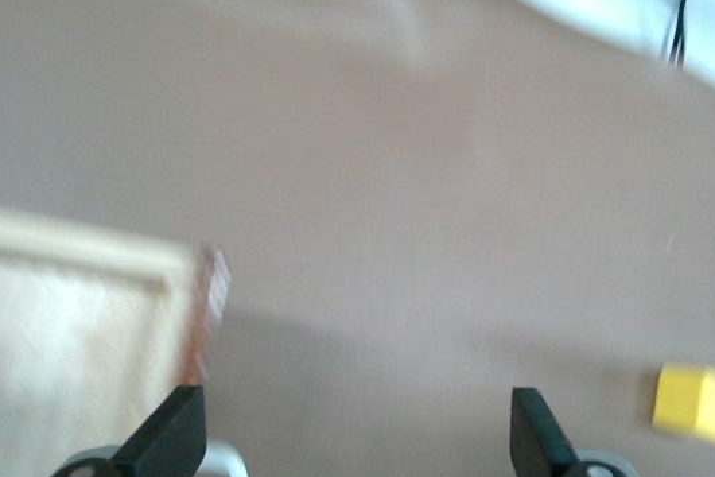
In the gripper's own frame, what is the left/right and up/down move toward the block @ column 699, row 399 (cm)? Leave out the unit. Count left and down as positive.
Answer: [-27.2, 11.6]
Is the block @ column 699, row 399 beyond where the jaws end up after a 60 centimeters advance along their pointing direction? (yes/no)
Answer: no
